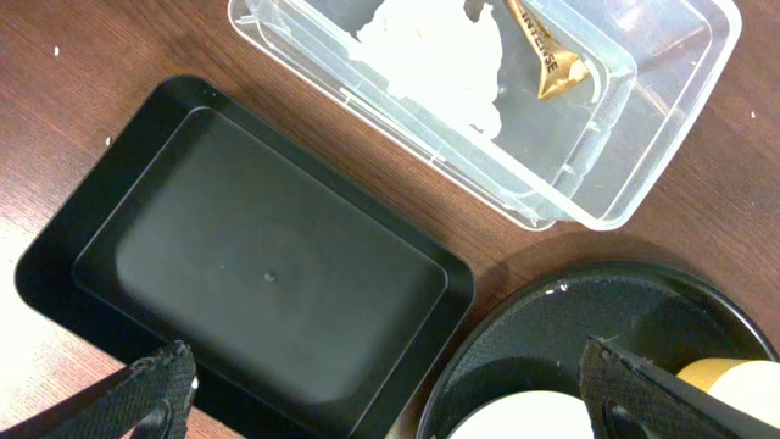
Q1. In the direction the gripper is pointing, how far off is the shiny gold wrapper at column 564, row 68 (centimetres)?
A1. 27.6 cm

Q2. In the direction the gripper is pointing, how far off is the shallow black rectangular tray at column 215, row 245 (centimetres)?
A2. 19.5 cm

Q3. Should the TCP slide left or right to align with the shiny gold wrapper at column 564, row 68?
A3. right

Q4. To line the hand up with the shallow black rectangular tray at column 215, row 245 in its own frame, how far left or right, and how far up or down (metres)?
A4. 0.137 m left, 0.080 m down

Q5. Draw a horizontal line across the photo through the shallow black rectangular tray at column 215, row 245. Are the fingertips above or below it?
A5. below

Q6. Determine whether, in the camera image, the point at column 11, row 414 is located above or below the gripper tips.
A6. below

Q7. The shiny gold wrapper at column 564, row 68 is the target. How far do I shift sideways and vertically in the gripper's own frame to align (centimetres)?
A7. 14.3 cm right, 4.2 cm up

